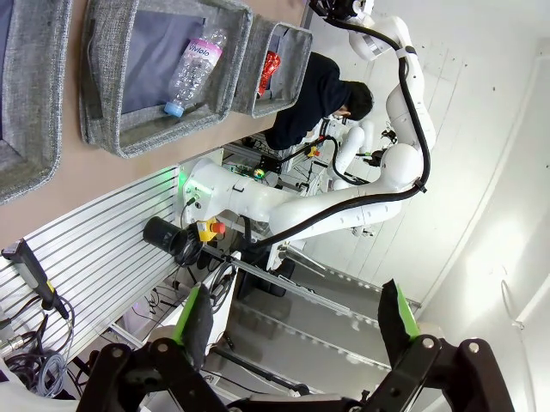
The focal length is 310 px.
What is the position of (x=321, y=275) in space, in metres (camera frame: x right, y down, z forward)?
(0.611, 0.892, 4.253)

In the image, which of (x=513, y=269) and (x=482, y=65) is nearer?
(x=513, y=269)

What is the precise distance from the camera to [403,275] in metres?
3.845

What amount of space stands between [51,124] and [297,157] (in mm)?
2029

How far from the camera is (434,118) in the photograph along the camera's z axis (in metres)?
3.050

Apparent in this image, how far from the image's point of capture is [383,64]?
3080 mm

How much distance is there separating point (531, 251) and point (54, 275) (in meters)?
2.777

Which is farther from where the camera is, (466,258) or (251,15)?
(466,258)

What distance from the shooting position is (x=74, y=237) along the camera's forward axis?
0.563 meters

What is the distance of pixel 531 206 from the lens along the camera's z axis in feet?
6.627

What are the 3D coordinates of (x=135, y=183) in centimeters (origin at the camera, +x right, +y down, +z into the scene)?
(-34.6, -6.8, 70.1)

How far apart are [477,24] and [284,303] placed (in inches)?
158.43

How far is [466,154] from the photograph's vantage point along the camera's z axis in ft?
9.919

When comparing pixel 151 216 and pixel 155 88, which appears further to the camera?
pixel 151 216

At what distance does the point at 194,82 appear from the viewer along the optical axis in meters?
0.467

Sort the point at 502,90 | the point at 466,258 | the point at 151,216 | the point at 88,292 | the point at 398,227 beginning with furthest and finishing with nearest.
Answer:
the point at 398,227 → the point at 466,258 → the point at 502,90 → the point at 151,216 → the point at 88,292

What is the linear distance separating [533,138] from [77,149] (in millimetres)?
3403

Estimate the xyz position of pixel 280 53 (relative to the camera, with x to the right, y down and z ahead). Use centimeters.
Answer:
(0.7, -44.5, 80.3)

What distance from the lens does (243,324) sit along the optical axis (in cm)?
352.1

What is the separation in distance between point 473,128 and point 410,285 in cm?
217.4

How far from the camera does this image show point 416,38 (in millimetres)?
2821

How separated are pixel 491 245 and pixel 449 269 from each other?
1.051 m

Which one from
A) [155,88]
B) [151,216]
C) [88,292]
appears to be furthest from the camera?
[151,216]
